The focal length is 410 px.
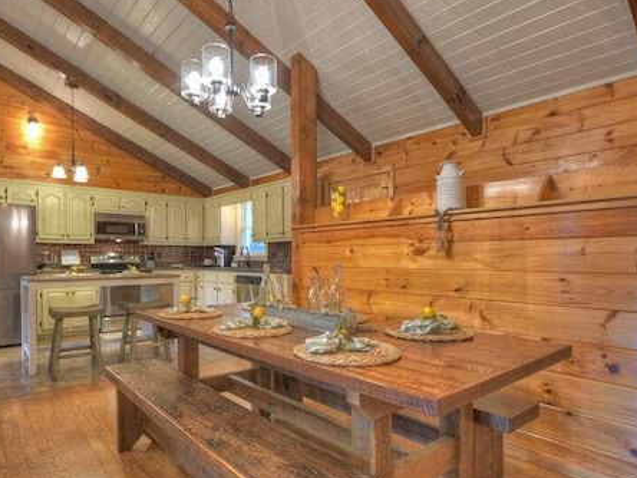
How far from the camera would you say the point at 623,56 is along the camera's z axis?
289 centimetres

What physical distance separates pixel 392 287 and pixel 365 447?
1.77 meters

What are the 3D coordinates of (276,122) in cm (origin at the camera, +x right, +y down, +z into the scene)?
(-50, -132, 471)

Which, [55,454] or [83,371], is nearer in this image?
[55,454]

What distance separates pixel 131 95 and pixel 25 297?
2765 mm

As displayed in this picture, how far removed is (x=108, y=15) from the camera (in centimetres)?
382

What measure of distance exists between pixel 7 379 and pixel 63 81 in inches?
149

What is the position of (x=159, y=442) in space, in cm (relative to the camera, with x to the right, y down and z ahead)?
(-78, 100, 194)

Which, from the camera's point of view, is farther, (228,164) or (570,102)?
(228,164)

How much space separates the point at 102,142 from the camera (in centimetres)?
616

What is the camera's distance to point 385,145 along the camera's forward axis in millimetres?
4479

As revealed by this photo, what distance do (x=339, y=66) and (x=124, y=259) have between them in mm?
4289

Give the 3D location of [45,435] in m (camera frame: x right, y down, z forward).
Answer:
(-1.63, 1.17, 2.28)

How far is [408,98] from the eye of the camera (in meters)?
3.80

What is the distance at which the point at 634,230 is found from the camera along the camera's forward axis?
1.98 meters

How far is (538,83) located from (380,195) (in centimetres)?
170

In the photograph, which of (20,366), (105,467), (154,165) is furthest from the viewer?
(154,165)

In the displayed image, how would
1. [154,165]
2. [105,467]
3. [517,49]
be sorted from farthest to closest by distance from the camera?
[154,165]
[517,49]
[105,467]

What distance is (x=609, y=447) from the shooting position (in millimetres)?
2006

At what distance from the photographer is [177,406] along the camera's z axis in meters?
1.62

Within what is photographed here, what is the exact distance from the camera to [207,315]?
2.04m

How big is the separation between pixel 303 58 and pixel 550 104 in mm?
2032

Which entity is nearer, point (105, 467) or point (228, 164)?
point (105, 467)
